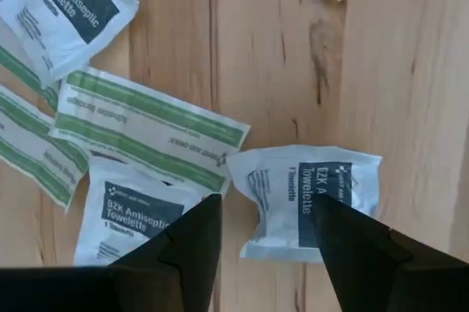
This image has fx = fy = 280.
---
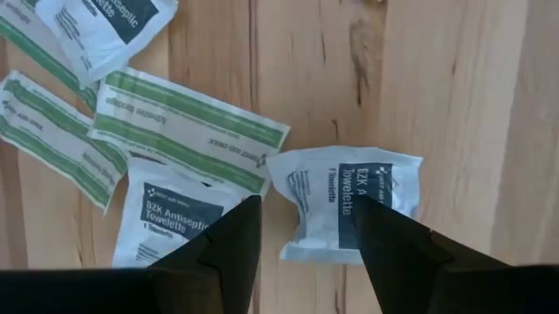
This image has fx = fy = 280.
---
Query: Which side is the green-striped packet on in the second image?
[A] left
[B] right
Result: A
